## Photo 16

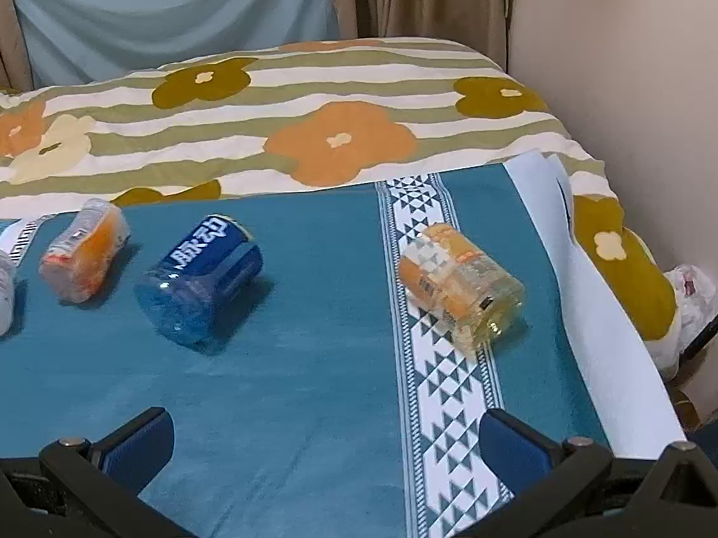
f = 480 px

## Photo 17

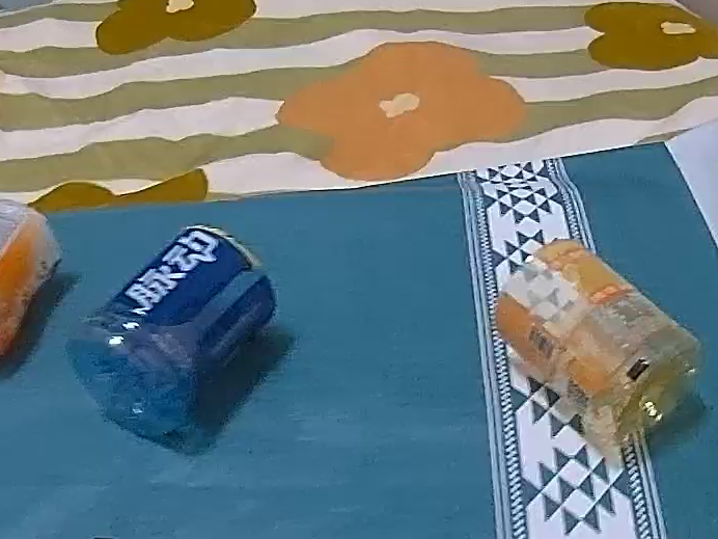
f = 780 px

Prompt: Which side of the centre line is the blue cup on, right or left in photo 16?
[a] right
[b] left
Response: [b]

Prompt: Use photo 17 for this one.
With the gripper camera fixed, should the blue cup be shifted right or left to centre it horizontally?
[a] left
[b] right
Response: [b]

